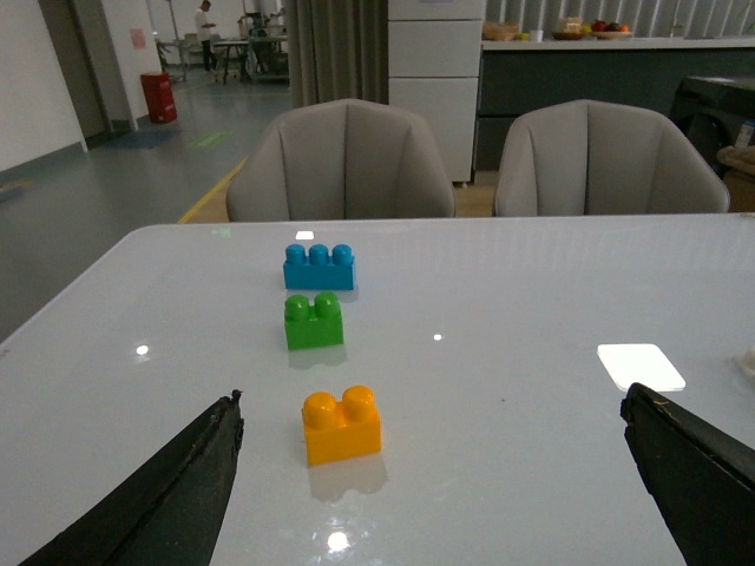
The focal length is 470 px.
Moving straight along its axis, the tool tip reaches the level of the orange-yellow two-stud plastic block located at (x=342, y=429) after 0.198 m.
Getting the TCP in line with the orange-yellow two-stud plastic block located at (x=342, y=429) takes 0.037 m left and 0.221 m down.
